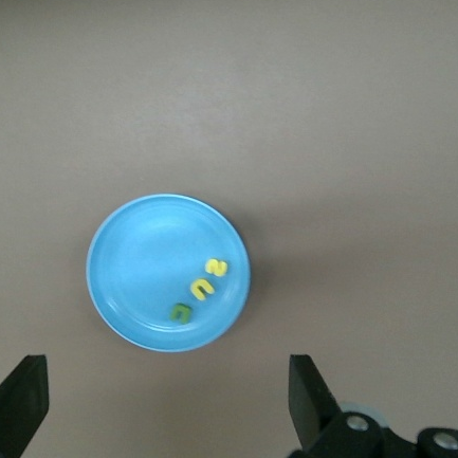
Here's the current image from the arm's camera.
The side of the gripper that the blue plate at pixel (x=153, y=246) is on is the left.
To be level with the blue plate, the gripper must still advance 34.8 cm.
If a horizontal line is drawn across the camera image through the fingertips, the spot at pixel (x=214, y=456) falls below it.
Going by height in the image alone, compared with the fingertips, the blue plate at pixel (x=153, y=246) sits higher.
